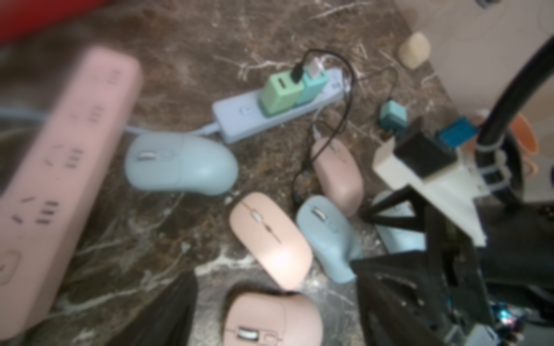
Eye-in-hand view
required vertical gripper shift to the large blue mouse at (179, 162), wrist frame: up: 0.011 m
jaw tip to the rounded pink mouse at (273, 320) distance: 0.118 m
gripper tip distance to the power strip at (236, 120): 0.181 m
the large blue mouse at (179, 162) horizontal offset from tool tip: left: 0.091 m
